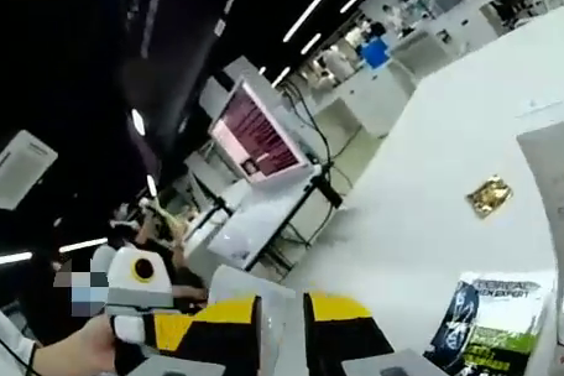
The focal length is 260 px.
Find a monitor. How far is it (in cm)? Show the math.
Position in the image: (245, 130)
Opposite edges: (225, 105), (281, 174)
Span in pixels = sqrt((281 - 225)**2 + (174 - 105)**2) = 89 px
Real span ~ 22.1 cm
Distance = focal length * real span / span in pixels = 260 * 22.1 / 89 = 64.6 cm
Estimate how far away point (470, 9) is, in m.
1.36
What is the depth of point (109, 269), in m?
0.23
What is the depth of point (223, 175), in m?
5.39
